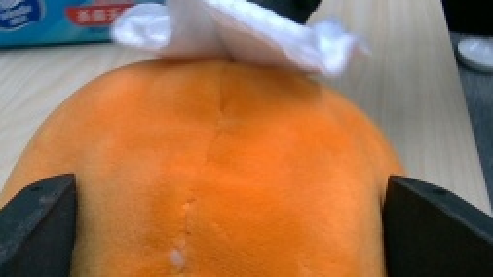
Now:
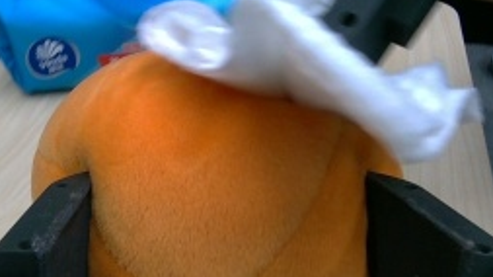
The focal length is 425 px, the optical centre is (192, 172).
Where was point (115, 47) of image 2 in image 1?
out of view
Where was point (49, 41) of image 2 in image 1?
out of view
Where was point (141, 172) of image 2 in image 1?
moved
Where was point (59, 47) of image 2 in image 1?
out of view
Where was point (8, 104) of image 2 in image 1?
out of view
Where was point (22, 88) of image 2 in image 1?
out of view
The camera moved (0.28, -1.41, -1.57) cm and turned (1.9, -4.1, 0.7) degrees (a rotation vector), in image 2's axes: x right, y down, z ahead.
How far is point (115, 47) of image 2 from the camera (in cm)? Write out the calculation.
Match in image 1: out of view, so can't triangulate
Estimated depth ≈ 29.0 cm
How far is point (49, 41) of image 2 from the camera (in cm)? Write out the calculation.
Match in image 1: out of view, so can't triangulate
Estimated depth ≈ 28.3 cm
